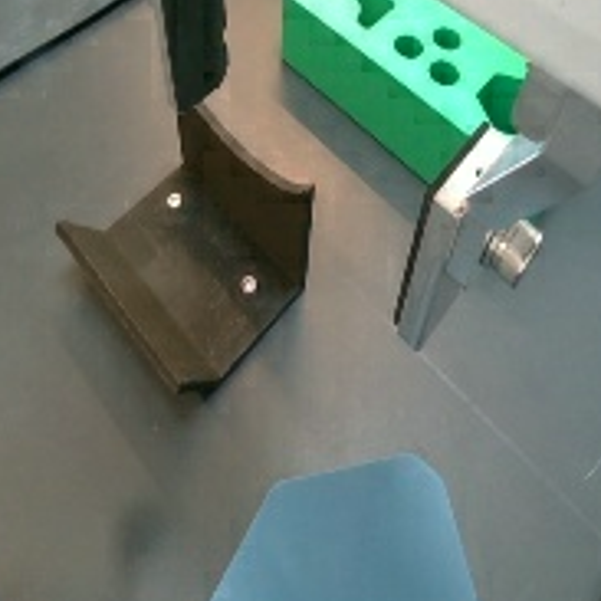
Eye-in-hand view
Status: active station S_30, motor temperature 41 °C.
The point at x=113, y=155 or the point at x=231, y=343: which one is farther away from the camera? The point at x=113, y=155 is farther.
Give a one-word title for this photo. Workbench
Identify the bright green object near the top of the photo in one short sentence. It is a green block with holes in it.
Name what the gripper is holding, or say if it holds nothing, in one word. Nothing
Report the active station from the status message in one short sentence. The active station is S_30.
